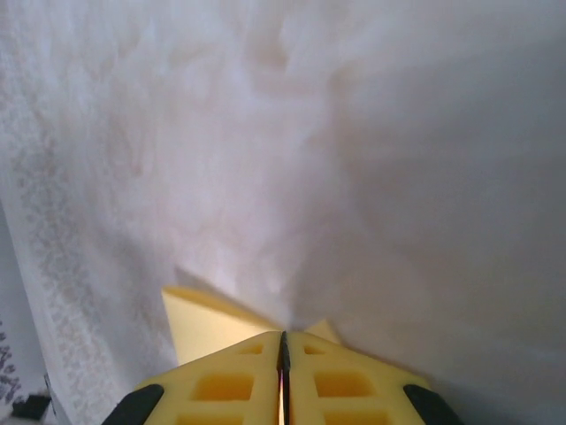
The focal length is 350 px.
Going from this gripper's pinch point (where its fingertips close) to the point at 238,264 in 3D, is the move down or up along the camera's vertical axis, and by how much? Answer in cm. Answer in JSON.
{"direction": "up", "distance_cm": 2.1}

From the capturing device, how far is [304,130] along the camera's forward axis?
7.6 centimetres

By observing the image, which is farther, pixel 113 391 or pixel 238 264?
pixel 113 391

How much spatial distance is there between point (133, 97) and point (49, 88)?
4.50 inches

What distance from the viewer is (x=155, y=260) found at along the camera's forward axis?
150 millimetres

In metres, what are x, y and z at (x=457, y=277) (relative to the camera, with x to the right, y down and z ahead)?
(0.030, 0.011, 0.060)

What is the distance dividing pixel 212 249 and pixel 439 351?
0.241 feet

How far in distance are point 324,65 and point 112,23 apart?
0.336 feet

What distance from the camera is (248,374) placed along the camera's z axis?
2.70 inches

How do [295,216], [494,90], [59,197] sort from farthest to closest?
[59,197]
[295,216]
[494,90]

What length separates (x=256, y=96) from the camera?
84 mm

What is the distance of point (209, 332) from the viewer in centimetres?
12.6

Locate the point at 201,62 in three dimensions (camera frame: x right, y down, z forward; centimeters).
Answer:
(-2.3, -4.3, 9.7)

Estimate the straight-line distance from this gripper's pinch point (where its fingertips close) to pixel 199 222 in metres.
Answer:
0.050

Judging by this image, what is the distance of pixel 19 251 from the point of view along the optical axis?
18.21 inches

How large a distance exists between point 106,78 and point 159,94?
4.5 cm

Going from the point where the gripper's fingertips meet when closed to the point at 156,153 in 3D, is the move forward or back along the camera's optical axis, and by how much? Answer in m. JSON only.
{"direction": "forward", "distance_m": 0.033}

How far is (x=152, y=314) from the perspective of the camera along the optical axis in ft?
0.547

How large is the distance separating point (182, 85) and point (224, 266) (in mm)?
57

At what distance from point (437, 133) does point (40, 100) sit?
10.07 inches

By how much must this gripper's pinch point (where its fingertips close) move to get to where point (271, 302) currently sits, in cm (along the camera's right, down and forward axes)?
(-0.4, -1.1, 0.5)

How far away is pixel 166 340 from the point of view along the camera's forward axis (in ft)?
0.529

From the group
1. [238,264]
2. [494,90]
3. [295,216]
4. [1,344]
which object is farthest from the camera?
[1,344]

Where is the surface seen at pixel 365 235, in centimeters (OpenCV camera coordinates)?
(1.7, 0.4, 7.1)

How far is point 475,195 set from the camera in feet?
0.181

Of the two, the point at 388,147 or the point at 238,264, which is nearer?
the point at 388,147
